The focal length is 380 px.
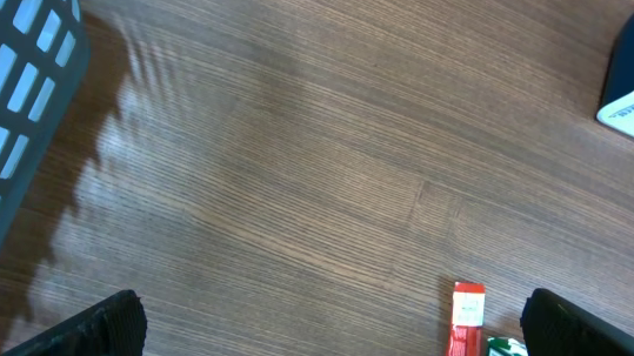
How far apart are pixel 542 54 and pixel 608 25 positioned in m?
0.086

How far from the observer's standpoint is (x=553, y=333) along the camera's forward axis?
0.080m

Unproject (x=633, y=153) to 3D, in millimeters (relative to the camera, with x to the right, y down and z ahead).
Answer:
(301, -23, 344)

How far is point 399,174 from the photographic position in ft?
1.023

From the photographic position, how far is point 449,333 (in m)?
0.300

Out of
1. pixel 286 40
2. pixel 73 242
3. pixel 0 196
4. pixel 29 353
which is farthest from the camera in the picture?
pixel 286 40

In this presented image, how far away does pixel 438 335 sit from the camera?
0.299 meters

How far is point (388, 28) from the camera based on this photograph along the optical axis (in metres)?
0.327

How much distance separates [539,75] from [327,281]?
268 millimetres

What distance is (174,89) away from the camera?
11.73 inches

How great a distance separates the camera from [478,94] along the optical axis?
33.1cm

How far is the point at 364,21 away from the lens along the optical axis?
325mm

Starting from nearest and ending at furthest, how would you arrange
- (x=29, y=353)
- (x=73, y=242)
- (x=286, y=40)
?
1. (x=29, y=353)
2. (x=73, y=242)
3. (x=286, y=40)

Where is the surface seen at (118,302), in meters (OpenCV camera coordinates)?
(-0.045, 0.028, 0.088)

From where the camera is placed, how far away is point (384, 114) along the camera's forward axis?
31.7cm

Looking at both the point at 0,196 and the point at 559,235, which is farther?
the point at 559,235

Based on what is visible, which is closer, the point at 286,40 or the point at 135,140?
the point at 135,140

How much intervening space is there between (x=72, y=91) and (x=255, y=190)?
0.478 ft

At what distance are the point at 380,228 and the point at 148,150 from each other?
0.612 ft

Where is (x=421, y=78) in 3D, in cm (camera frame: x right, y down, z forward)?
(9.1, -8.6, 32.5)

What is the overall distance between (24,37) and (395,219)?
0.260m

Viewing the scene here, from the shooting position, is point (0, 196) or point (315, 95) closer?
point (0, 196)

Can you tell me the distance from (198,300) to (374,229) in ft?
0.466
